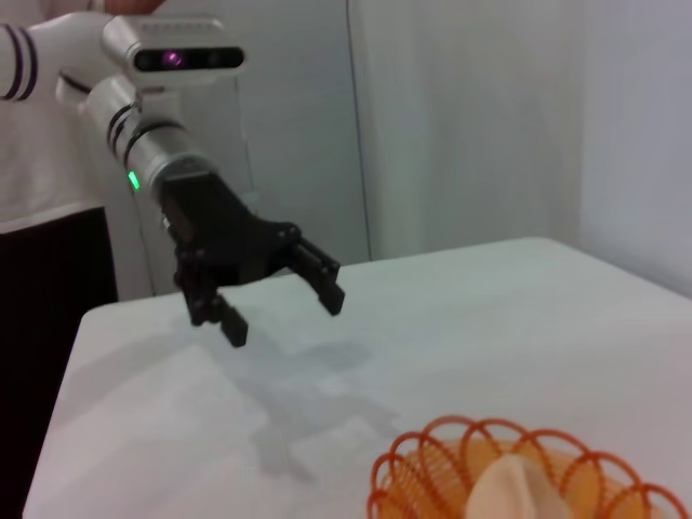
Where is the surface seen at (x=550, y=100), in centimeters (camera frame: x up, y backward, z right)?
(24.4, -99.9, 29.9)

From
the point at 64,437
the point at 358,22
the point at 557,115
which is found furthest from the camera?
the point at 358,22

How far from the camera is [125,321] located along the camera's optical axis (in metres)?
0.685

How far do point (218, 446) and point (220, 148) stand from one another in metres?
1.469

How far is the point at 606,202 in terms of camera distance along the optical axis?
80.2 centimetres

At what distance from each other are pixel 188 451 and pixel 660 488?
0.998ft

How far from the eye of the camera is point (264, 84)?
1813 millimetres

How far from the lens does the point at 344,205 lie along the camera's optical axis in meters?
2.000

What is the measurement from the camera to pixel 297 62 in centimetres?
181.8

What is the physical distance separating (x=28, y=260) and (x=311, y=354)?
74.5cm

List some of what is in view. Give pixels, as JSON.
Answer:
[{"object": "basket", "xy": [519, 476]}]

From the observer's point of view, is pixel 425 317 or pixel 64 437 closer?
pixel 64 437

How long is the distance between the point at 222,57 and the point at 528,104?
0.708 meters

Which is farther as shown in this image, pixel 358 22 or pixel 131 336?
pixel 358 22

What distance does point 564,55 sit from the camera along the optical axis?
94.5 centimetres

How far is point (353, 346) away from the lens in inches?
23.70

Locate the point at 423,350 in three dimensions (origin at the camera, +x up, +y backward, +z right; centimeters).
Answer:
(-8.0, -58.5, 6.3)

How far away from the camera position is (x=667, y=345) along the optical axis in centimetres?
57.6
